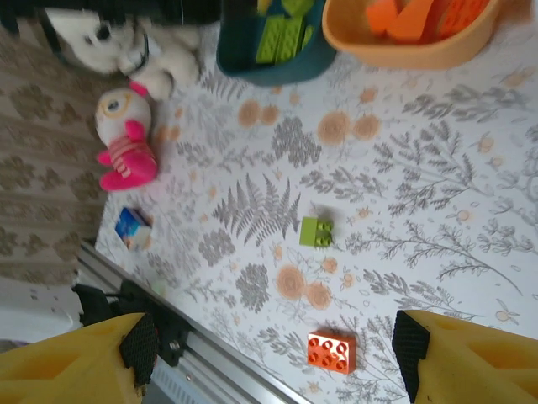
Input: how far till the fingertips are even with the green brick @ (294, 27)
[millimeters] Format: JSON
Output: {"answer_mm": 427}
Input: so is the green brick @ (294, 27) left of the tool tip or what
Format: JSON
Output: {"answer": false}
